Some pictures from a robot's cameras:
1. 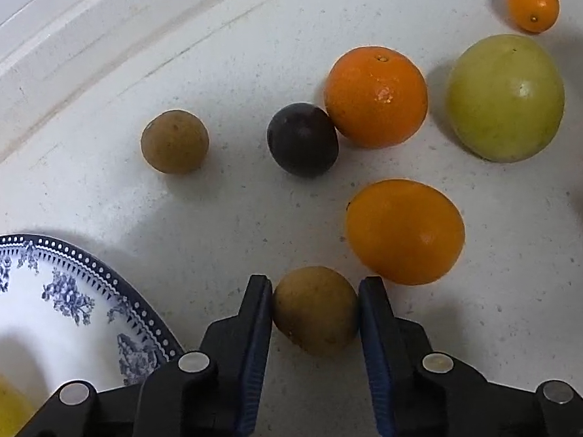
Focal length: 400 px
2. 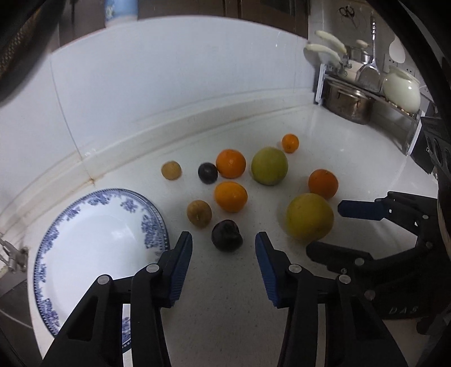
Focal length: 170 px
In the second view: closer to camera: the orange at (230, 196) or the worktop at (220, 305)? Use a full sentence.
Comparing how far the orange at (230, 196) and the worktop at (220, 305) are from the camera, the nearer is the worktop.
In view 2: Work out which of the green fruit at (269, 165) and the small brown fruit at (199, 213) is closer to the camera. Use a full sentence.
Between the green fruit at (269, 165) and the small brown fruit at (199, 213), the one closer to the camera is the small brown fruit.
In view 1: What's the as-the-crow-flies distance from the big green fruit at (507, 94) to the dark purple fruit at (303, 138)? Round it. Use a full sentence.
The 3D distance between the big green fruit at (507, 94) and the dark purple fruit at (303, 138) comes to 7 centimeters.
